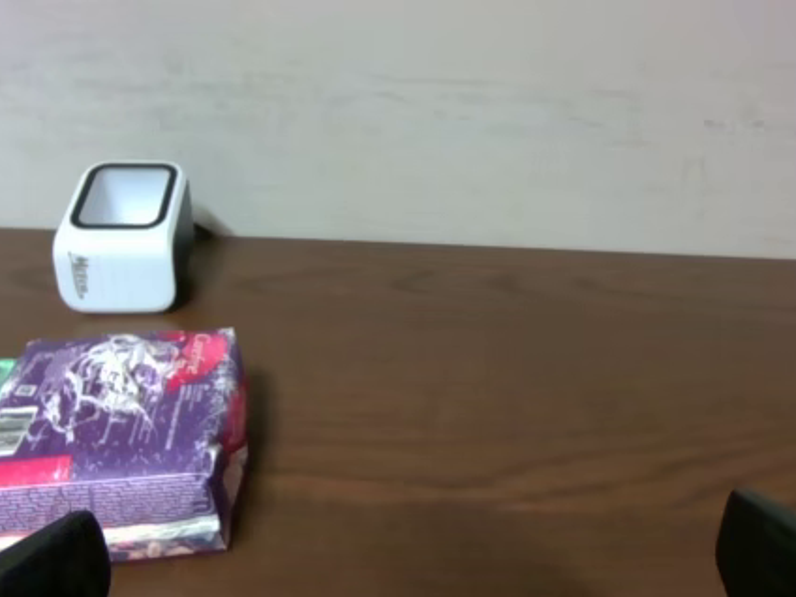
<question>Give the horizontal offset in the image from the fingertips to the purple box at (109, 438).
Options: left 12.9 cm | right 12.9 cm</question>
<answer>left 12.9 cm</answer>
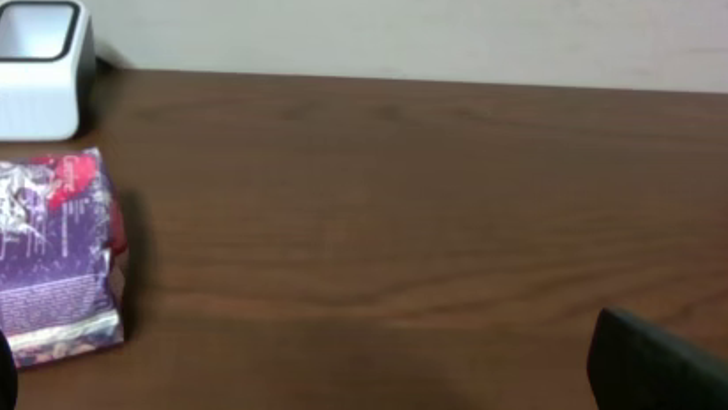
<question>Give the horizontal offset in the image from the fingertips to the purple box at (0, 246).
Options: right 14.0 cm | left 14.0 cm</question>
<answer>left 14.0 cm</answer>
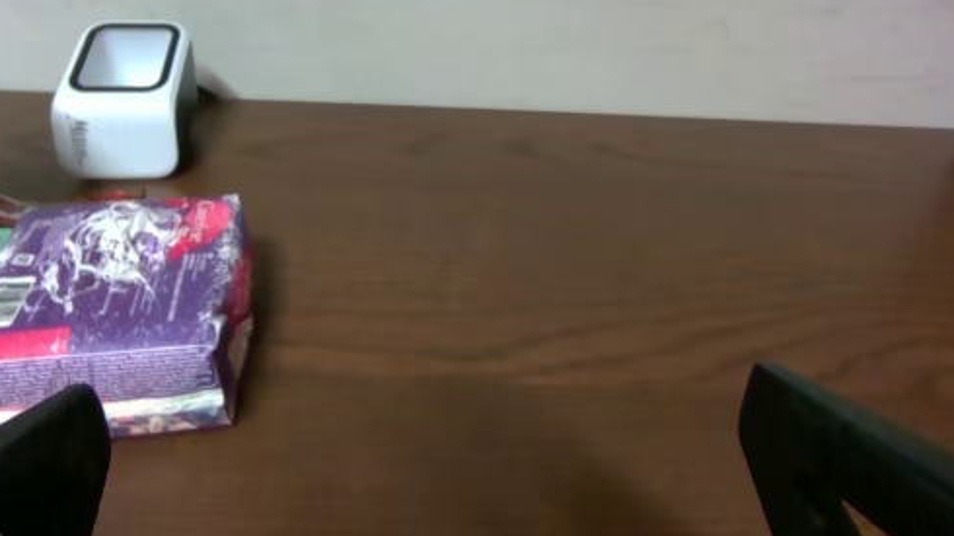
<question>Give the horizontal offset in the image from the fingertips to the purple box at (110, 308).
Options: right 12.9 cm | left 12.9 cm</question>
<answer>left 12.9 cm</answer>
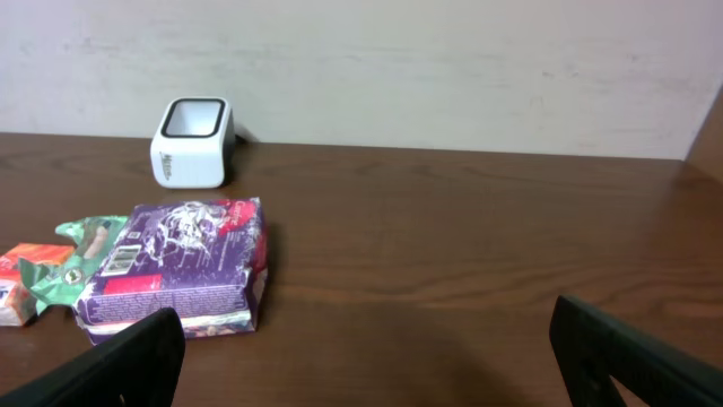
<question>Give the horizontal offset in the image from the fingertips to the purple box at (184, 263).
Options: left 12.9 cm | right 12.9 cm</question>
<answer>left 12.9 cm</answer>
